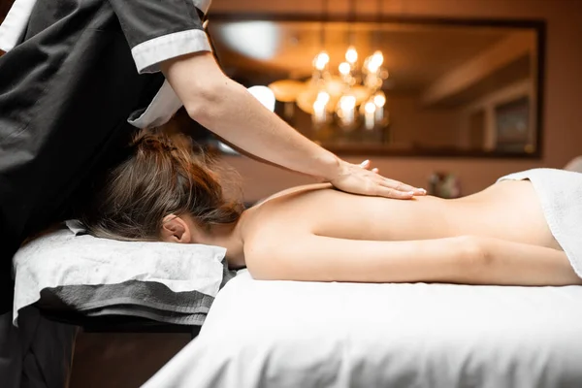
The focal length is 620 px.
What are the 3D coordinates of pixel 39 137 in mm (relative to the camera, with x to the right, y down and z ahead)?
(-483, -109, 1188)

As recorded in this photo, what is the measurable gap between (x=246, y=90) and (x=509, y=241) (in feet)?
1.99

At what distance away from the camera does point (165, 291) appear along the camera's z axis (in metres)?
1.12

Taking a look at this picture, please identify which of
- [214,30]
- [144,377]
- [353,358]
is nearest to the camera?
[353,358]

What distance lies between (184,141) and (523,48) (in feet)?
12.3

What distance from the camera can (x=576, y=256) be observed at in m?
1.14

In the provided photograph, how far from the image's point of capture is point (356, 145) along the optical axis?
4.52 metres

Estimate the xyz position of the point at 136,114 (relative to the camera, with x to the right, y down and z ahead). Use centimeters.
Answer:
(-34, -17, 136)

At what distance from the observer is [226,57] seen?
4.52 metres

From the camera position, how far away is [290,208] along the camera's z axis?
1271mm

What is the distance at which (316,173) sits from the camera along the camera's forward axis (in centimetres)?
131

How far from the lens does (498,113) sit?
15.2 feet

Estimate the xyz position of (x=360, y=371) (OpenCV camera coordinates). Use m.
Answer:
(0.10, 0.25, 0.85)

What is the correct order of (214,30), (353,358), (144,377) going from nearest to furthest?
(353,358) → (144,377) → (214,30)

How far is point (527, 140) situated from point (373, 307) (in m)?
4.11

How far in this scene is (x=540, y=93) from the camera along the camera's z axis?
4602 millimetres

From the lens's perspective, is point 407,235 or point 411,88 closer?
point 407,235

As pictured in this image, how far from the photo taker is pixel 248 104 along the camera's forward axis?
3.78 ft

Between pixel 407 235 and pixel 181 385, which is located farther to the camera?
pixel 407 235

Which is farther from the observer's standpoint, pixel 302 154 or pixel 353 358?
pixel 302 154

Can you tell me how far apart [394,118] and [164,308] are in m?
3.66

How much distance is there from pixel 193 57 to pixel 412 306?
1.91 ft

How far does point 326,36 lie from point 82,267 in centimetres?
365
